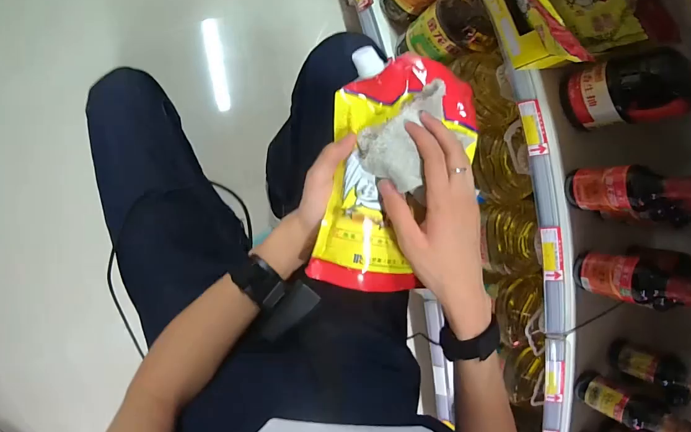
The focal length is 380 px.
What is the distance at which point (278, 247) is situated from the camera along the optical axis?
1.229 ft

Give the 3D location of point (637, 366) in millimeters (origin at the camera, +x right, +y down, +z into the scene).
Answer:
(547, 244, 507)

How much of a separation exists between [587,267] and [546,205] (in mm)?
124

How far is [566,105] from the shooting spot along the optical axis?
555mm

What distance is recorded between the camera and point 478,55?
2.388 ft

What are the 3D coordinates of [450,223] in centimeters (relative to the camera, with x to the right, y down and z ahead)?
(8.9, 0.5, 31.5)

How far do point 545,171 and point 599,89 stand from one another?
171 millimetres

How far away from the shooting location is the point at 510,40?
48.7cm

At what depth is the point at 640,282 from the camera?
1.441 feet

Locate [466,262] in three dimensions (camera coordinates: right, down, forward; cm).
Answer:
(10.6, 3.8, 31.9)

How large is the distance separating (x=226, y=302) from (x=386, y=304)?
205mm

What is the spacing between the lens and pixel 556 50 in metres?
0.407

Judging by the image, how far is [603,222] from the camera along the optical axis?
61.2 centimetres

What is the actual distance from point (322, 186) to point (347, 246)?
60mm

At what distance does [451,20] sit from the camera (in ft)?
2.314

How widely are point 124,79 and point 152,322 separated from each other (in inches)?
12.79

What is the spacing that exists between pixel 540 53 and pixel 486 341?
15.79 inches

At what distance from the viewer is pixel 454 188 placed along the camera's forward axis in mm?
322
